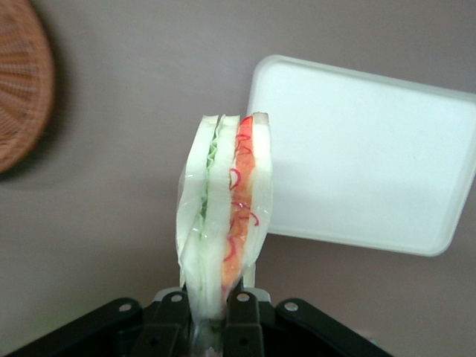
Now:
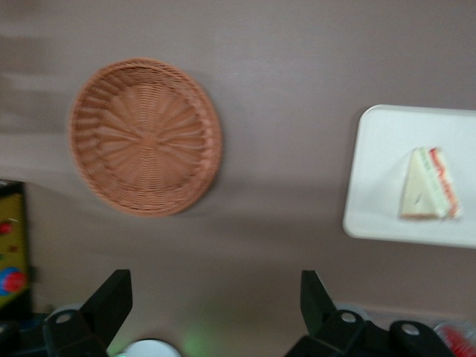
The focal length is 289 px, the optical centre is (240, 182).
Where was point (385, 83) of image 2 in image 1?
[291, 30]
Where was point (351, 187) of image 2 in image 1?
hidden
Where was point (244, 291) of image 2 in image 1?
[101, 295]
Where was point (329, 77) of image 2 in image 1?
[219, 12]
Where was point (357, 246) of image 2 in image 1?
hidden
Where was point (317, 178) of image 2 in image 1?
hidden
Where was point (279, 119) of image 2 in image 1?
[150, 62]
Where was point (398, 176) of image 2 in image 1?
[302, 155]
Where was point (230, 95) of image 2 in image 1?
[82, 19]
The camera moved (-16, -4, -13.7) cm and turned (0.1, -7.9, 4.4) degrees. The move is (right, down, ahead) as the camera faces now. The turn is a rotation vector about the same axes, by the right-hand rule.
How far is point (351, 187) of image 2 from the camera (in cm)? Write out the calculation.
In image 1: hidden, so can't triangulate
Estimated depth ≈ 58.1 cm
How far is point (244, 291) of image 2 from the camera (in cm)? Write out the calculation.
In image 1: (101, 295)
Lens distortion: small
With the camera's turn undone = (101, 295) rotated by (-0.1, 7.9, -4.4) degrees = (156, 298)
Parallax in x = 156 - 244 = -88 px
Pixels from centre = 156 - 240 = -84 px
Depth = (focal length * move right - pixels from centre * move ahead) / parallax = (289 * (-16) - (-84) * (-13.7)) / (-88) = (-4624 - 1150.8) / (-88) = -5774.8 / (-88) = 65.6 cm
